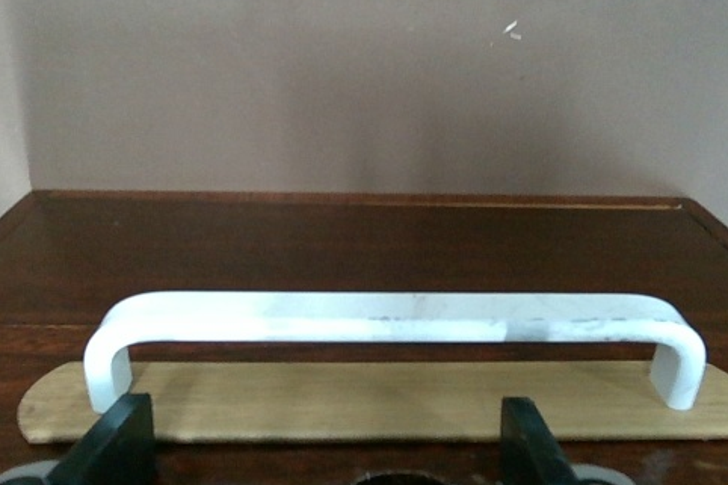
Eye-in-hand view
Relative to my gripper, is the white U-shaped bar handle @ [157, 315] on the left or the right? Confirmed: left.
